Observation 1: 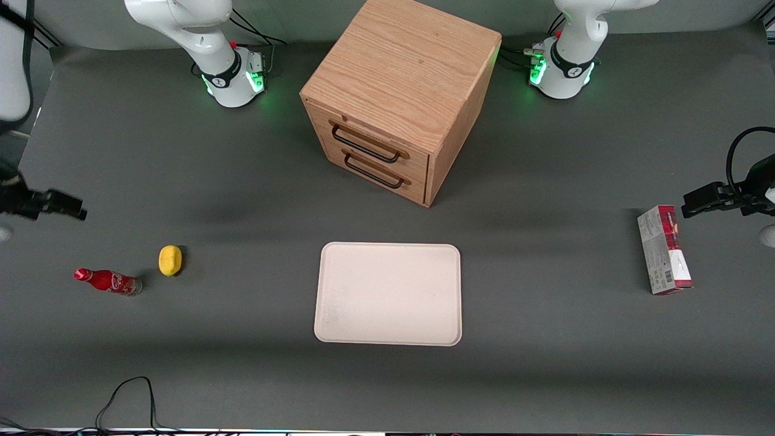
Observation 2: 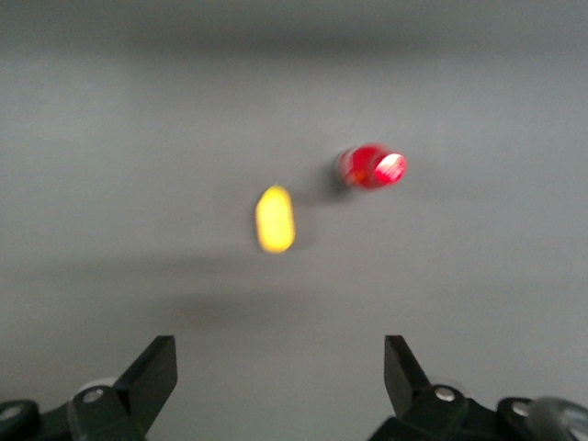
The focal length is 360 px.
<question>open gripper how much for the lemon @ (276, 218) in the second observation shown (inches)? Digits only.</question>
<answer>2.0</answer>
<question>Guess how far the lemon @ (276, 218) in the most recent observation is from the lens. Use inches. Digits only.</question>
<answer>17.7</answer>
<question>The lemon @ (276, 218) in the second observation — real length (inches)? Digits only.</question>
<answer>3.6</answer>
